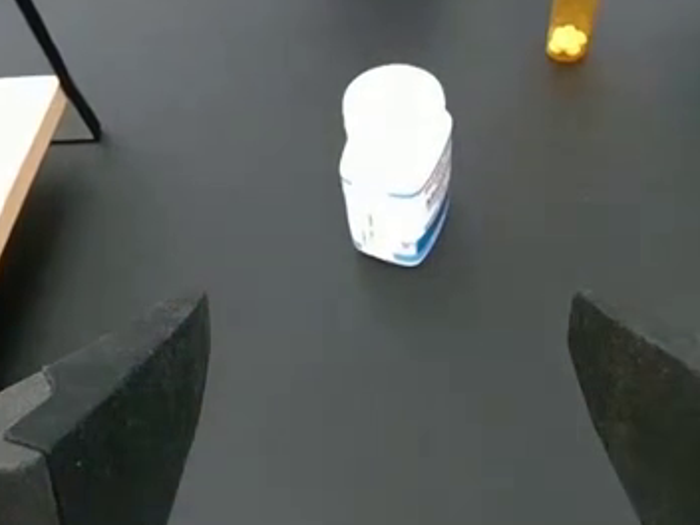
Relative to the end effector, the white bottle located at <396, 162> falls on the right.
The approach-axis offset between the TCP and the white bottle located at <396, 162> is 15 centimetres.
